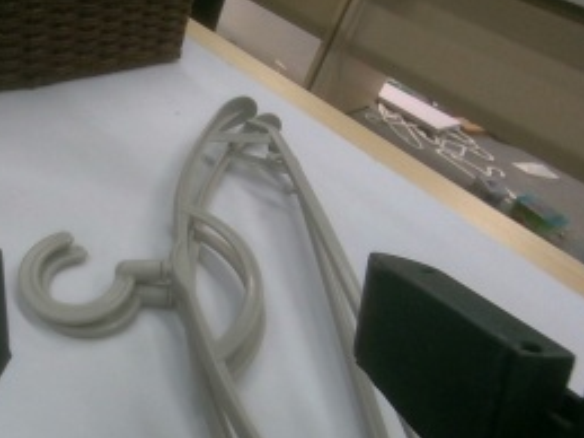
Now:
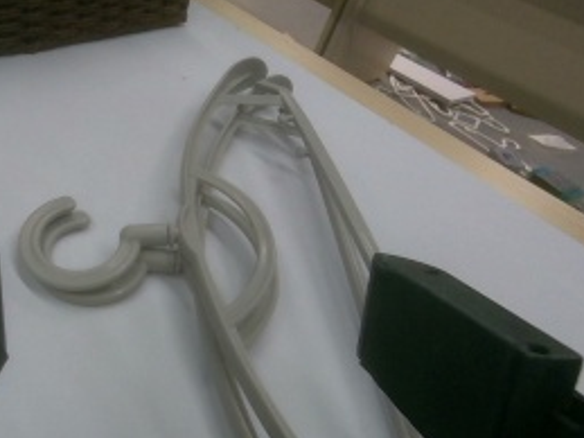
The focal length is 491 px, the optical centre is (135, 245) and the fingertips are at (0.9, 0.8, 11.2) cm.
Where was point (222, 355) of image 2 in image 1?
[210, 386]
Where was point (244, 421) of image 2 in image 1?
out of view
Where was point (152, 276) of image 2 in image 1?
[145, 310]
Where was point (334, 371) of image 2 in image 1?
[317, 403]
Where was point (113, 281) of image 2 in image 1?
[109, 314]
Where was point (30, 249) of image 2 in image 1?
[29, 283]
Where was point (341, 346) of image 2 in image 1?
[324, 379]
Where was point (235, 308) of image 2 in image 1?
[224, 343]
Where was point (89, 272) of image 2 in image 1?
[85, 305]
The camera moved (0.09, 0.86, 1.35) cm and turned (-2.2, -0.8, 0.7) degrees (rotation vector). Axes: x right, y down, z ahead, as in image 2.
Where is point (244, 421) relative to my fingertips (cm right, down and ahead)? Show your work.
Match in image 1: out of view, so can't triangulate
Depth ~ 20.9 cm
Right of the camera = (x - centre x) * depth / focal length = (244 - 135) * 20.9 / 491 = 4.6 cm
Down from the camera = (y - centre y) * depth / focal length = (421 - 245) * 20.9 / 491 = 7.5 cm
From the fingertips = (right, down, depth) - fingertips = (4.6, 7.5, 20.9) - (0.9, 0.8, 11.2) = (3.7, 6.7, 9.7) cm
Between the fingers? no
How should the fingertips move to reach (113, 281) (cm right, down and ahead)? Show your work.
Match in image 1: (109, 314)
Lens distortion: small
Corrected for the turn = (109, 314) rotated by (2.2, 0.8, -0.7) degrees = (117, 295)
Shift in y = 295 - 281 = 14 px
Pixels from centre = 295 - 245 = 50 px
Depth = (focal length * move down - pixels from centre * move ahead) / shift = (491 * 0.86 - 50 * 1.35) / 14 = (422.26 - 67.5) / 14 = 354.76 / 14 = 25.3 cm
Right of the camera = (x - centre x) * depth / focal length = (113 - 135) * 25.3 / 491 = -1.1 cm
Down from the camera = (y - centre y) * depth / focal length = (281 - 245) * 25.3 / 491 = 1.9 cm
From the fingertips = (right, down, depth) - fingertips = (-1.1, 1.9, 25.3) - (0.9, 0.8, 11.2) = (-2.0, 1.1, 14.1) cm
Between the fingers? no
